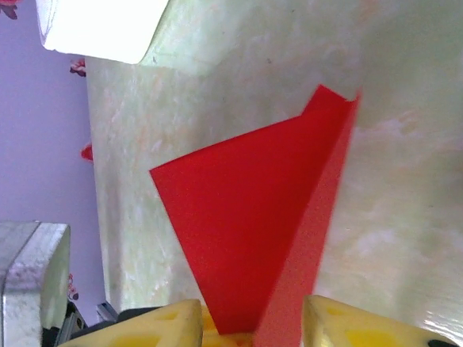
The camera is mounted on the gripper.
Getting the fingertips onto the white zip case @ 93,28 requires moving fourteen centimetres to the left, nine centimetres up and twenty-six centimetres forward.
